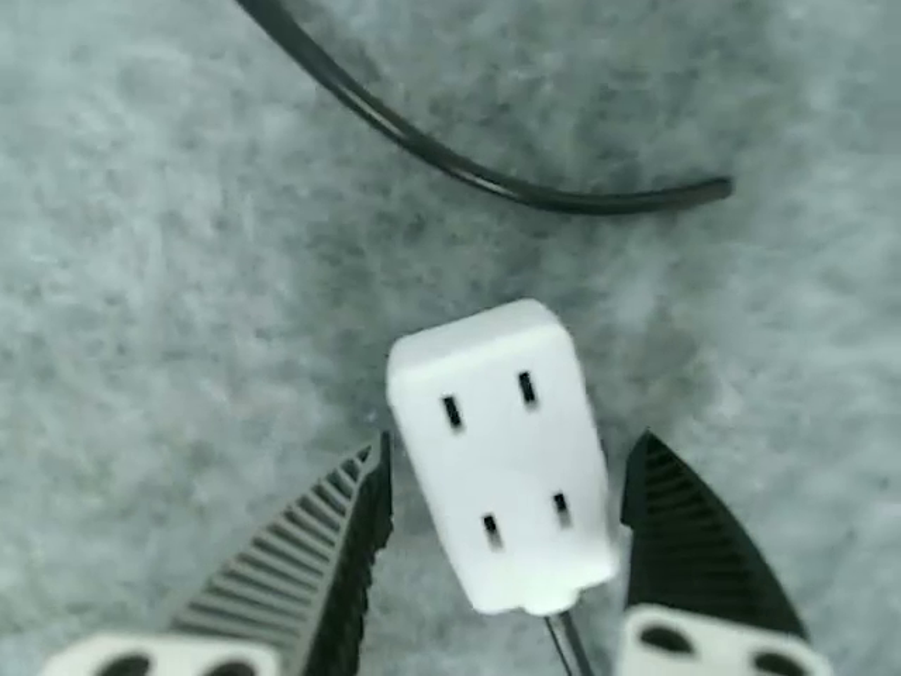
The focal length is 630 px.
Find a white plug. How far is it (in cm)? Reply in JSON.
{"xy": [486, 387], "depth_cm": 9.6}
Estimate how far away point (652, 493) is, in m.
0.100
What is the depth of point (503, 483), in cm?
10.1
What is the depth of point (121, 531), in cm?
12.5
